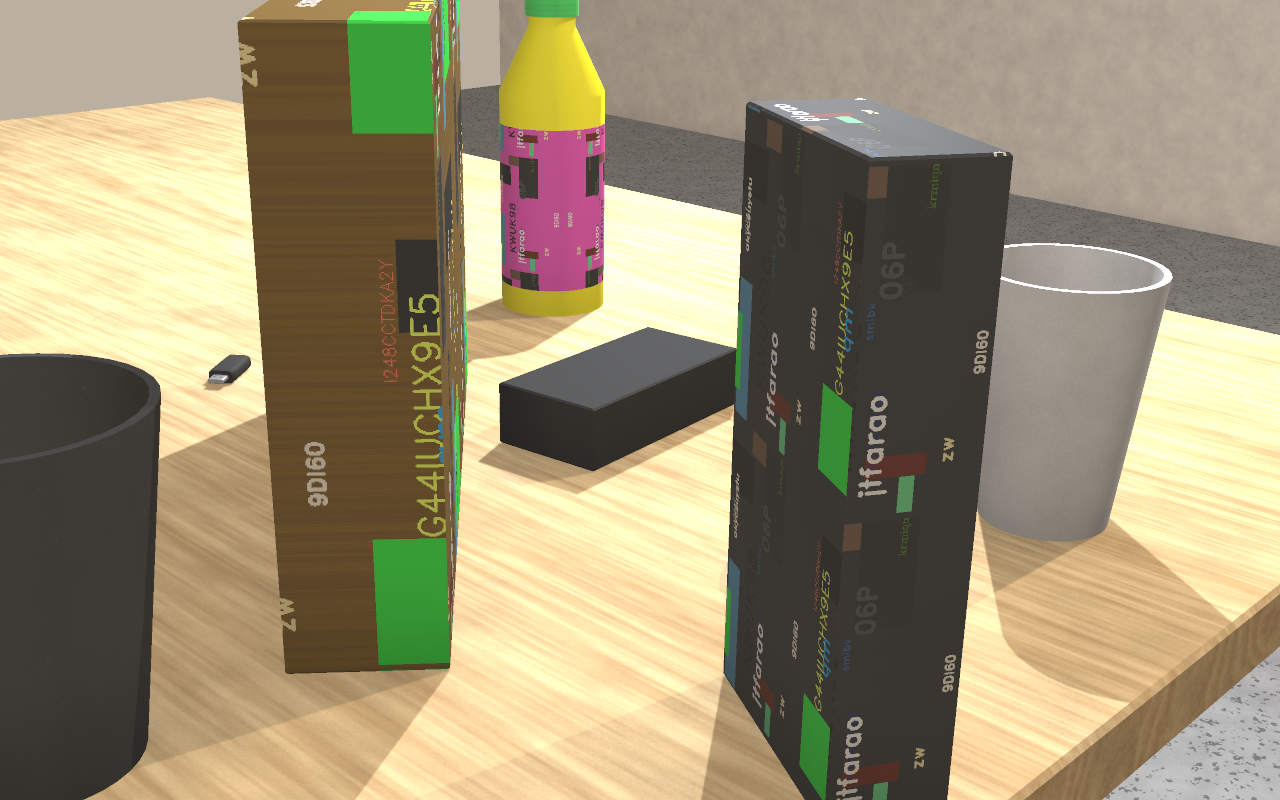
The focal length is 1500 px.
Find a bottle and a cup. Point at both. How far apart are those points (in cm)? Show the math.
Bottle: pixel (552, 169), depth ≈ 83.1 cm
Cup: pixel (1066, 385), depth ≈ 55.9 cm
Difference across the image ≈ 24.1 cm
Depth difference = 83.1 - 55.9 = 27.2 cm
Straight-line distance = sqrt(difference across the image^2 + depth difference^2) = sqrt(24.1^2 + 27.2^2) = 36.3 cm
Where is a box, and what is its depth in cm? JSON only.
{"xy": [616, 397], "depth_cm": 65.1}
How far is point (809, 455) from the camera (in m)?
0.400
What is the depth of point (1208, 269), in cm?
367.8
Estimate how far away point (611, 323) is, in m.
0.850
